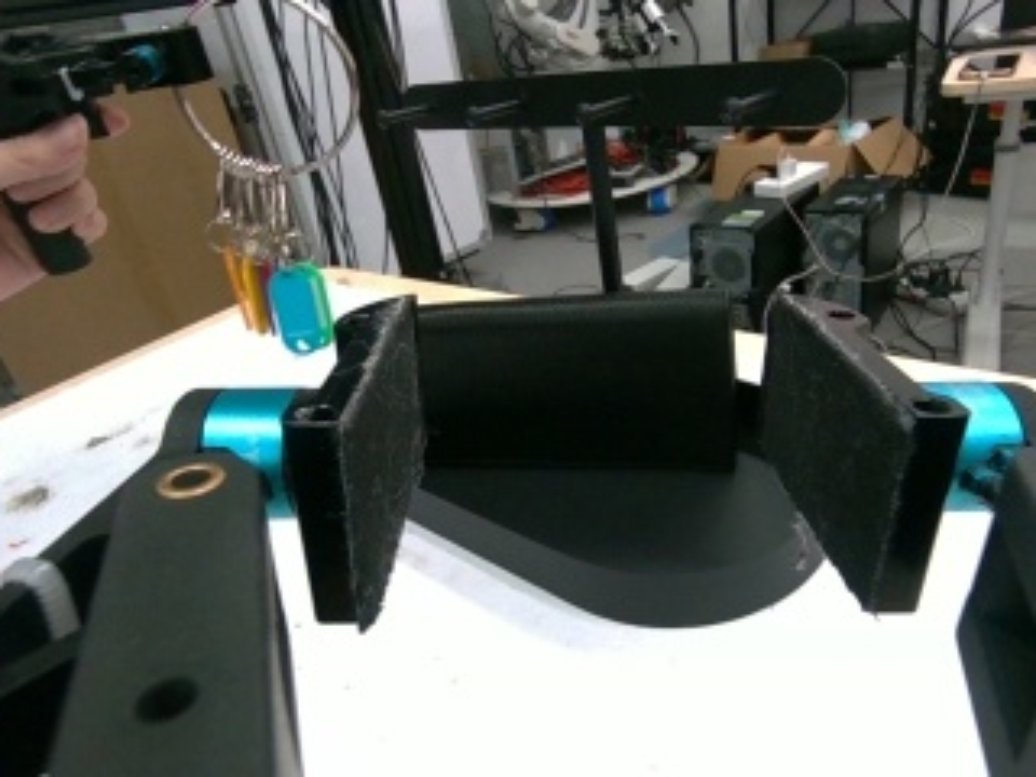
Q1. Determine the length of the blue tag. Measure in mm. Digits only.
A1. 47

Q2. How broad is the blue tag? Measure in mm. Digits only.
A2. 27

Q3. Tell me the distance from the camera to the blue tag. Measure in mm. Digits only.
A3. 381

